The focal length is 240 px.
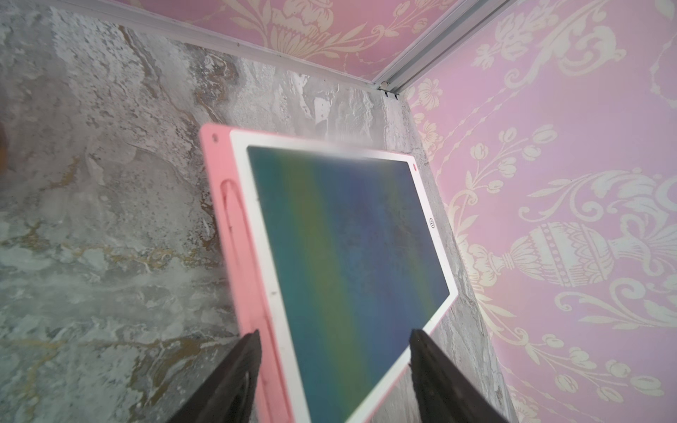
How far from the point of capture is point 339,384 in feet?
0.509

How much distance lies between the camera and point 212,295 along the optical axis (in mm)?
140

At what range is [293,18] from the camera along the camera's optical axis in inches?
10.27

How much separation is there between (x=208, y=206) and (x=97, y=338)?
0.076 meters

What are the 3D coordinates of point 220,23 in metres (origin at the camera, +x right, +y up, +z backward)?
(-0.117, 0.174, -0.240)

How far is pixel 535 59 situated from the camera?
302 millimetres

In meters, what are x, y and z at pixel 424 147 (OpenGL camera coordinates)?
(0.156, 0.100, -0.419)

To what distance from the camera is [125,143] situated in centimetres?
13.4

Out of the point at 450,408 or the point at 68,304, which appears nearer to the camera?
the point at 450,408

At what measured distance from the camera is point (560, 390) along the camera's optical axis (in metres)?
0.331

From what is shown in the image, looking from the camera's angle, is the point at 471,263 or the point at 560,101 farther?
the point at 471,263

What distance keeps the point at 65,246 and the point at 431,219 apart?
334 mm

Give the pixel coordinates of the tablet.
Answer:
[343, 256]

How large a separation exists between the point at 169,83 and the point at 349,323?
0.196 metres

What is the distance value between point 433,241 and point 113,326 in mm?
306

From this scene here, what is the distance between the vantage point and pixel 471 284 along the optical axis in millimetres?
394

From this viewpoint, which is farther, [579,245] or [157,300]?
[579,245]

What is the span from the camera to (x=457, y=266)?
347 mm
